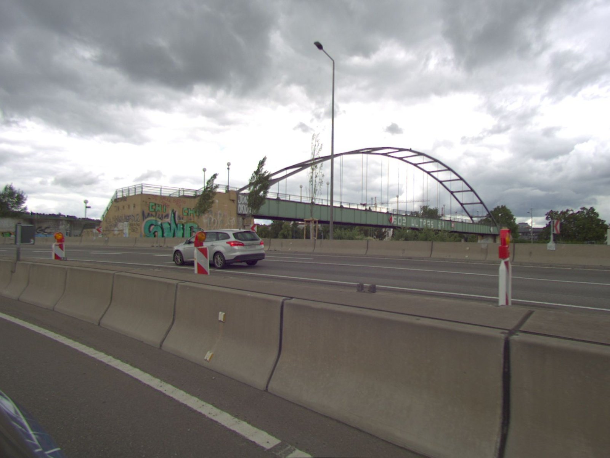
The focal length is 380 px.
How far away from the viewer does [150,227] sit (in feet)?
114

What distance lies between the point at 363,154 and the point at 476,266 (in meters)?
53.5

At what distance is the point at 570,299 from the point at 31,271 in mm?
11485

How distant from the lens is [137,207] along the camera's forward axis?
1361 inches

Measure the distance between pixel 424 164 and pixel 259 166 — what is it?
55567 mm

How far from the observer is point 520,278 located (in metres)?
10.4

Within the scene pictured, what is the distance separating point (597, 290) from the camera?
27.1 ft

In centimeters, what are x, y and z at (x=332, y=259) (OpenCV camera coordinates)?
(133, 143, 1848)

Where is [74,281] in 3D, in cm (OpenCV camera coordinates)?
(-431, 96, 736)

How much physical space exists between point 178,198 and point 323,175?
24.2m

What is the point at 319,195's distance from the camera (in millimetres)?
24570

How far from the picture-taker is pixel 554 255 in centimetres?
1379

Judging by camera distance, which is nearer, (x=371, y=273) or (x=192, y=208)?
(x=371, y=273)

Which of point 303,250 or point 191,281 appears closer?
point 191,281

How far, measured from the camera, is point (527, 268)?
42.4 feet

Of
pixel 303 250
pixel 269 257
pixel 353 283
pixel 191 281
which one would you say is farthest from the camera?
pixel 303 250

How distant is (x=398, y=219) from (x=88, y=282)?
60.3 meters

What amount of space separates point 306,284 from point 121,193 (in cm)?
3342

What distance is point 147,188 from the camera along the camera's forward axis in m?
34.7

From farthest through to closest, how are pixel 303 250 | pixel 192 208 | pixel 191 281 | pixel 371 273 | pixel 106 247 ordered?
pixel 192 208 → pixel 106 247 → pixel 303 250 → pixel 371 273 → pixel 191 281

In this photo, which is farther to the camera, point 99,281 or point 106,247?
point 106,247

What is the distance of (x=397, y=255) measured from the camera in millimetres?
18255

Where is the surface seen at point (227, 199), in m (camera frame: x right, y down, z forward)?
(-8.08, -3.05, 40.23)
